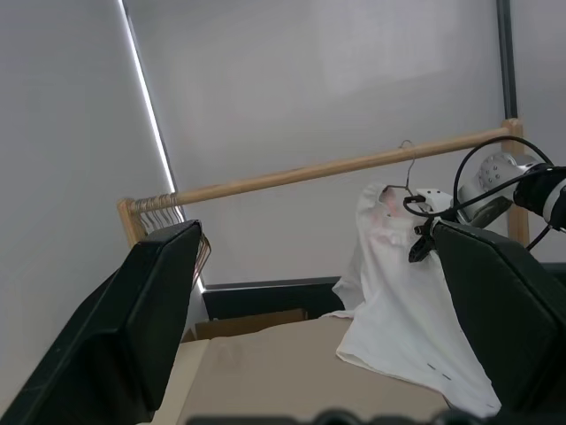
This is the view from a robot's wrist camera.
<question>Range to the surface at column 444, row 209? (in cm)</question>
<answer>approximately 48.5cm</answer>
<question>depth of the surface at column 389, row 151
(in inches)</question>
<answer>approximately 26.5in</answer>
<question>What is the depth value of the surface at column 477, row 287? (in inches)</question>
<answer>approximately 3.3in</answer>
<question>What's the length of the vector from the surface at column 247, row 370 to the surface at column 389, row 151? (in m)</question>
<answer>approximately 0.491m</answer>
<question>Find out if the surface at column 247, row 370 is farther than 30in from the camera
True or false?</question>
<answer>false</answer>
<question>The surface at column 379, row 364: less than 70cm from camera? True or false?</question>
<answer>true</answer>
